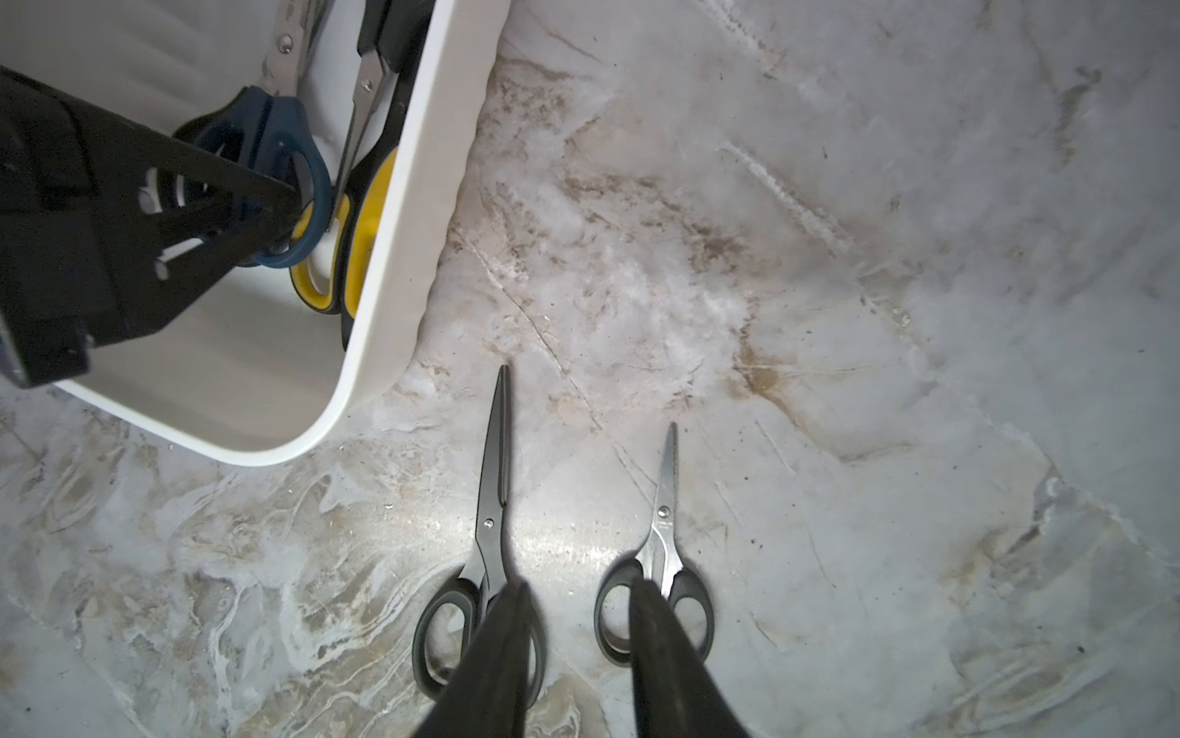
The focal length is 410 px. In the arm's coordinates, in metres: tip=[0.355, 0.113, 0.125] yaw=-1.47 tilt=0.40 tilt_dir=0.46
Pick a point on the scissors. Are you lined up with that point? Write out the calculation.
Scissors: pixel (653, 562)
Where the gripper would land: (617, 455)
Error right in the image ≈ 0.019 m
Error up in the image ≈ -0.050 m
Image right, in the arm's axes = (cos(yaw), sin(yaw)) = (cos(-1.47), sin(-1.47)) = (0.101, -0.995)
Image up, in the arm's axes = (-sin(yaw), cos(yaw)) = (0.995, 0.101)
Move = error right × image right + error up × image up = 0.019 × (0.101, -0.995) + (-0.050) × (0.995, 0.101) = (-0.048, -0.024) m
New position = tip + move = (0.355, 0.113) + (-0.048, -0.024) = (0.307, 0.089) m
Length of the move = √((-0.048)² + (-0.024)²) = 0.054 m
Lined up (within 0.02 m)? 0.054 ≥ 0.02, so no
